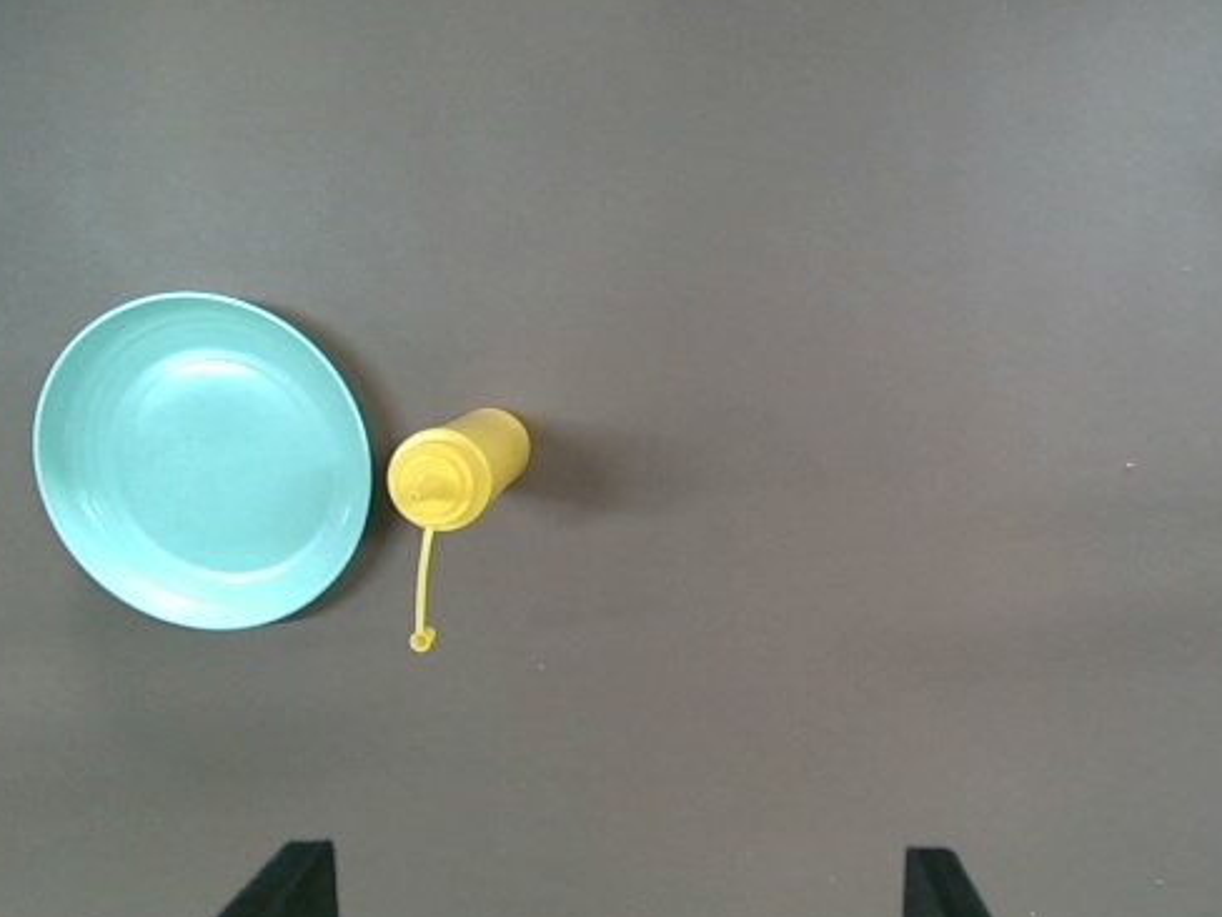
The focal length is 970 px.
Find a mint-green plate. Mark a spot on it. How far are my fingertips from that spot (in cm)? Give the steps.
Where the fingertips would meet: at (628, 868), depth ≈ 16.4 cm
Mint-green plate: at (204, 474), depth ≈ 58.5 cm
Forward = object depth - fingertip depth = 58.5 - 16.4 = 42.1 cm
Right of the fingertips ≈ -28.5 cm
Down from the fingertips ≈ -8.4 cm
Distance = sqrt(forward^2 + right^2 + down^2) = sqrt(42.1^2 + (-28.5)^2 + (-8.4)^2) = 51.5 cm
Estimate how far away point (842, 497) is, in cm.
58.8
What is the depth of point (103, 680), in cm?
61.8
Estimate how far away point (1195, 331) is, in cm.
56.7
